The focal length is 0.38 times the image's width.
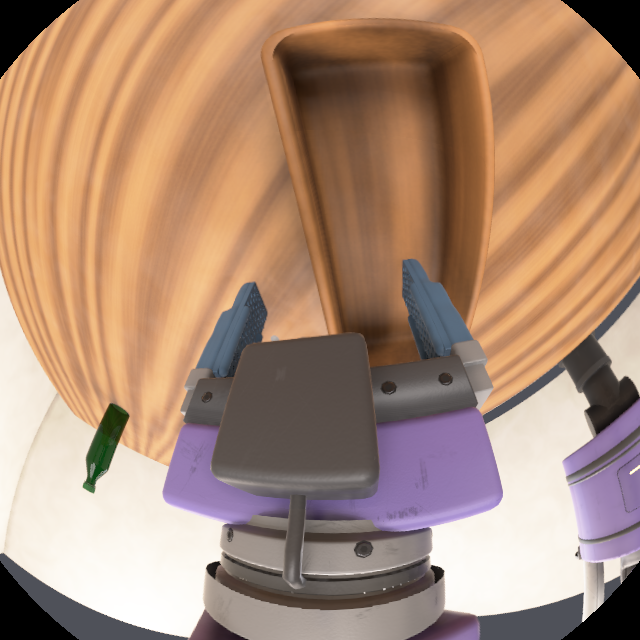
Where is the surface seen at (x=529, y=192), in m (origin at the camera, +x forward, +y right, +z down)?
(0.113, 0.156, -0.095)

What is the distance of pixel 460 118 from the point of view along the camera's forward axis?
0.073 meters

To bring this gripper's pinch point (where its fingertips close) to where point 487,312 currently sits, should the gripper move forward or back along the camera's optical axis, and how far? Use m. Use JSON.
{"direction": "forward", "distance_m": 0.032}

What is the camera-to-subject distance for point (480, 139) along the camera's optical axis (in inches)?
2.61

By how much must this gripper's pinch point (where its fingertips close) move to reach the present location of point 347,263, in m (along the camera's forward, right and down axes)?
(0.005, 0.012, -0.017)

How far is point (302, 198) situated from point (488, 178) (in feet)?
0.271

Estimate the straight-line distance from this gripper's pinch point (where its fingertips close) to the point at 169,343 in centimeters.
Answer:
19.6

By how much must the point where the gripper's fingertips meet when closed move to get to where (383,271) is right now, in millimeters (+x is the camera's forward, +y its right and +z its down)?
(7, 38, -13)

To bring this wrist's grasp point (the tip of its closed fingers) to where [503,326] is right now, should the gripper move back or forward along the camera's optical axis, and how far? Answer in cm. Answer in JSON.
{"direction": "forward", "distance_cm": 4.2}

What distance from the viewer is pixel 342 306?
18.3 centimetres

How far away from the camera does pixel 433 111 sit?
90 millimetres

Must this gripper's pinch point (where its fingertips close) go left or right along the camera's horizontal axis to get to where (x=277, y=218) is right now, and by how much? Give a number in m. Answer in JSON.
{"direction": "left", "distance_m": 0.034}

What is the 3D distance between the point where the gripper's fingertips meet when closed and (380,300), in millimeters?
47

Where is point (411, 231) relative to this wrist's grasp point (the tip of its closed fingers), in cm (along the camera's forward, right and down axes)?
(-1.4, 5.3, -3.7)

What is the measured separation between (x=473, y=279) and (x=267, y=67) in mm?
137

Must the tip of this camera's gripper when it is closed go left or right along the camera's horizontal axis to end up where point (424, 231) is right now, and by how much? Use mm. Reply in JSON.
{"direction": "right", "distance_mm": 62}

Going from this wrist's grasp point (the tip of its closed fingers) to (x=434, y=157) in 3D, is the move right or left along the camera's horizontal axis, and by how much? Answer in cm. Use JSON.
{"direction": "right", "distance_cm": 6.1}

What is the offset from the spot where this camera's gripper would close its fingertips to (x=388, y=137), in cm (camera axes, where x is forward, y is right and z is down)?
(-5.1, 3.2, -8.2)

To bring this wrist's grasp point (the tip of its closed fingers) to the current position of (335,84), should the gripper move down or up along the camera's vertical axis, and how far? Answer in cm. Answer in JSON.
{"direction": "up", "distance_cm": 10.6}

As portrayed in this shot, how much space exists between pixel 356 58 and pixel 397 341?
207 millimetres
